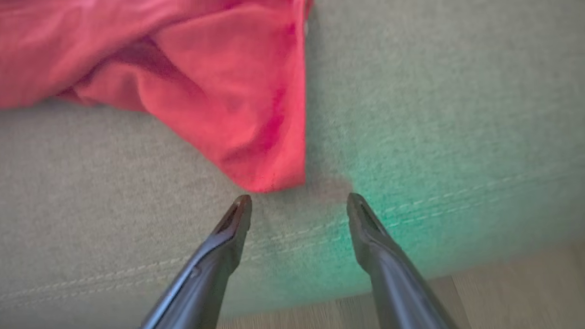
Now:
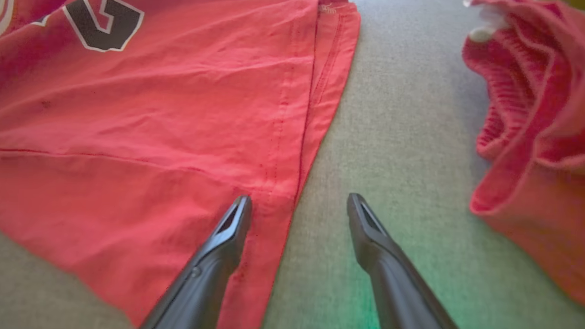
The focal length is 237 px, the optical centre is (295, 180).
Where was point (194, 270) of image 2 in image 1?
on the gripper
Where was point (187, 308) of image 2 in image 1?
on the gripper
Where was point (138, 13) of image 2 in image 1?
out of view
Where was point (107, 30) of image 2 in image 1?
out of view
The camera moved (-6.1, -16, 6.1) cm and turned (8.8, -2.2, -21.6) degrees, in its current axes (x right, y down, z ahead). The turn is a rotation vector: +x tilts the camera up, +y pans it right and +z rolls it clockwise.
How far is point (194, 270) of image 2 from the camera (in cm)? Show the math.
In image 1: it moves with the camera, so can't triangulate
Depth by eye ≈ 6.9 cm
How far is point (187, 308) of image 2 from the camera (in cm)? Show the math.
In image 1: it moves with the camera, so can't triangulate
Depth by eye ≈ 6.0 cm
